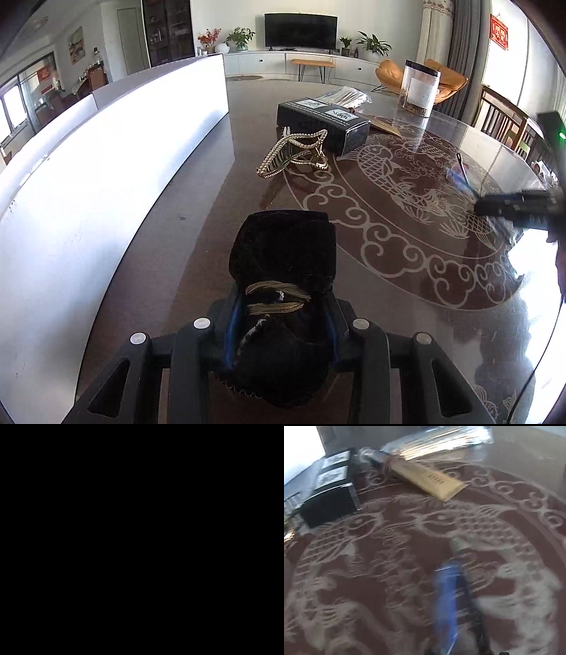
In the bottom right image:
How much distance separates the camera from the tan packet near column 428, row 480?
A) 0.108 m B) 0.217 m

B)

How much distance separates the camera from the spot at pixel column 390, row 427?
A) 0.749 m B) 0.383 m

B)

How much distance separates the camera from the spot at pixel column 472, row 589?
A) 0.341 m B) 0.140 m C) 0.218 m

B)

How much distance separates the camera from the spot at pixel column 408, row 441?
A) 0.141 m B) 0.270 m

B)

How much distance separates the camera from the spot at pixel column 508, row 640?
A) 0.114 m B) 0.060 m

A)

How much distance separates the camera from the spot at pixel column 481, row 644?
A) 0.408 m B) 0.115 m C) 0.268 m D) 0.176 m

B)

